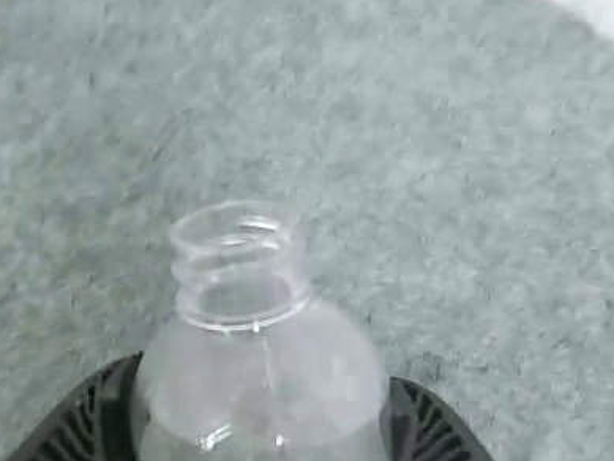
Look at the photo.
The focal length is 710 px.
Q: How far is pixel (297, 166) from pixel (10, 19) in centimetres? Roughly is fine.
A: 13 cm.
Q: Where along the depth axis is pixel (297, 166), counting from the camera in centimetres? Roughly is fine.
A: 29 cm.
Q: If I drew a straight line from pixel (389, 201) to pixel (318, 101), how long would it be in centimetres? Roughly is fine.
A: 5 cm.
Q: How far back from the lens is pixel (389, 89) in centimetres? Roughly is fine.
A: 32 cm.
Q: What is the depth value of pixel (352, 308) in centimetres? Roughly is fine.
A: 27 cm.
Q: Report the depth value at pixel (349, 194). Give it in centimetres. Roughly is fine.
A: 29 cm.
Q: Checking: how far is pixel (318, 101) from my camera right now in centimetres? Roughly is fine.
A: 31 cm.
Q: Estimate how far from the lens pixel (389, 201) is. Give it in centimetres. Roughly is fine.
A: 29 cm.
